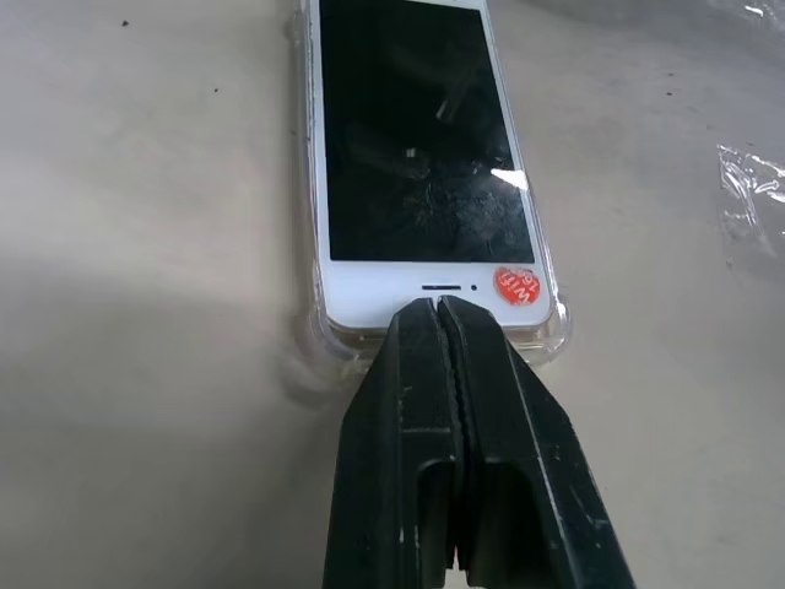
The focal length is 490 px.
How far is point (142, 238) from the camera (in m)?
0.105
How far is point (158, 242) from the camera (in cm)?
10.5
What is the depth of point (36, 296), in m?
0.095
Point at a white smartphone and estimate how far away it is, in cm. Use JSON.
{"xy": [426, 214], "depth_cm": 11.7}
